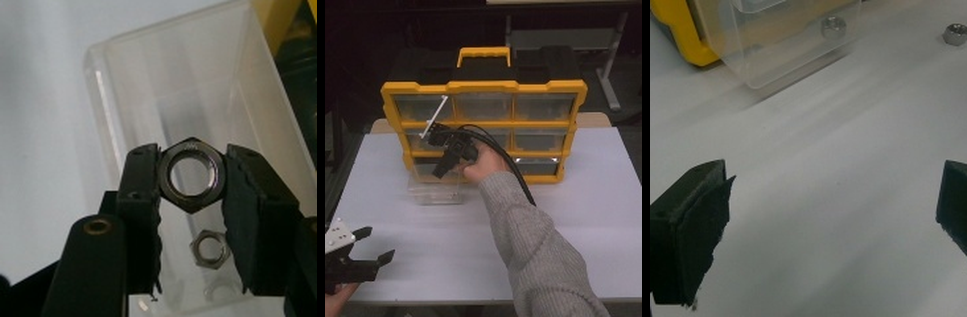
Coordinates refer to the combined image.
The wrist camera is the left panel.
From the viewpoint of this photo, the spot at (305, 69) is 0.214 meters away.
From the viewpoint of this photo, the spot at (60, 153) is 0.250 meters away.
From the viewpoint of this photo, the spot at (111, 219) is 0.075 meters away.
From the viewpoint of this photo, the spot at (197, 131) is 0.242 meters away.
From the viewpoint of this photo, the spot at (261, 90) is 0.161 meters away.
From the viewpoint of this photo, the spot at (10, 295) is 0.061 meters away.
